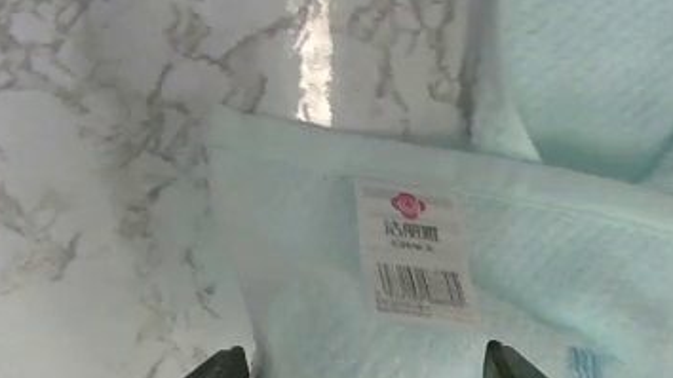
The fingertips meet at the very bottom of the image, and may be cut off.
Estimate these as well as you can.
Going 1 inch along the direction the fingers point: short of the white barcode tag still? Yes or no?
yes
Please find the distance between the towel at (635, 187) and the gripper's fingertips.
From the fingertips, the distance to the towel at (635, 187) comes to 5 inches.
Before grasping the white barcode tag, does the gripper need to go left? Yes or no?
no
